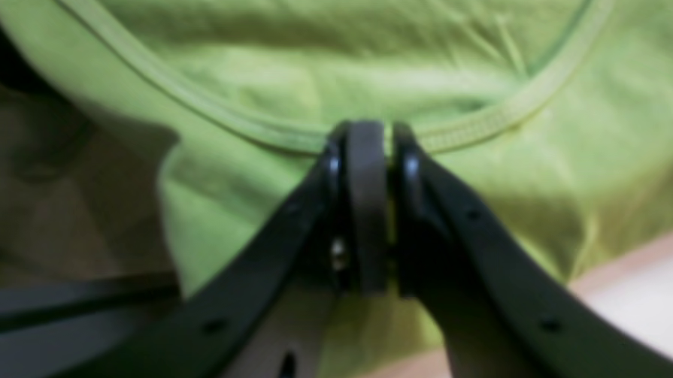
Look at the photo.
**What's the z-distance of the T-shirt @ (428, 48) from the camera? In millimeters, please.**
~148mm

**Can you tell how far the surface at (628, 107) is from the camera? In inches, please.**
~5.2in

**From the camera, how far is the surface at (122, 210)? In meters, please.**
~0.880m

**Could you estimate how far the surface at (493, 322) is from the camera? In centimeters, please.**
~6.0cm

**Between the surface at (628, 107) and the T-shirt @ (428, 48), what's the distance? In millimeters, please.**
~73mm

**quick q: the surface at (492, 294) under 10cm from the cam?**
yes

